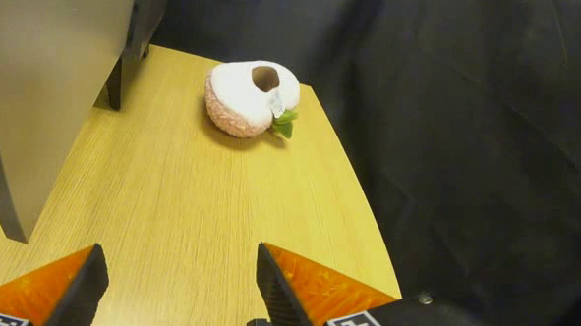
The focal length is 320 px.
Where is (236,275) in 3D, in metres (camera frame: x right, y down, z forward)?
(-0.050, 0.145, 0.331)

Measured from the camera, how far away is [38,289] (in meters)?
0.085

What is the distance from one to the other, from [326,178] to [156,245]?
0.316 m

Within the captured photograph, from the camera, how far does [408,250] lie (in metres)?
0.812

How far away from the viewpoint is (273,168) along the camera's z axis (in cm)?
50.0

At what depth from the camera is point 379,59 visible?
0.877 meters

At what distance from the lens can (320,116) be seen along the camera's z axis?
708 mm

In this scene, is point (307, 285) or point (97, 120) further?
point (97, 120)

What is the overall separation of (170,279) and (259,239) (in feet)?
0.416

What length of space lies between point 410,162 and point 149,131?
68.3 centimetres

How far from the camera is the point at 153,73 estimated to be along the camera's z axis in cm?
55.2

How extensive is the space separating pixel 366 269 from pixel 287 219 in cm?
14.6

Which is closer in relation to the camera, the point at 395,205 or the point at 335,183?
the point at 335,183

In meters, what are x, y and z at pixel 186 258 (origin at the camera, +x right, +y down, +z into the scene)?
(-0.104, 0.123, 0.317)

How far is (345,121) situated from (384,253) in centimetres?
60.9

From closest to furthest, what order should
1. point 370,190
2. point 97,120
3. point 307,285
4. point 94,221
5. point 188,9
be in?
1. point 307,285
2. point 94,221
3. point 97,120
4. point 188,9
5. point 370,190

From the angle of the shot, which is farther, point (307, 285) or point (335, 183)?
point (335, 183)

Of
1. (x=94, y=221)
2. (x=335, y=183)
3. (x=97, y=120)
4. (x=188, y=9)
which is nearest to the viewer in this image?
(x=94, y=221)

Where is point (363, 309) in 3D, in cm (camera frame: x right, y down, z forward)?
(3.2, 6.2, 10.3)

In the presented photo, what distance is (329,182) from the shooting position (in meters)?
0.534

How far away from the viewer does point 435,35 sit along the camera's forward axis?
29.54 inches

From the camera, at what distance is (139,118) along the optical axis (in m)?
0.441

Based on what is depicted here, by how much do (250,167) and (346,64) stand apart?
2.081 ft
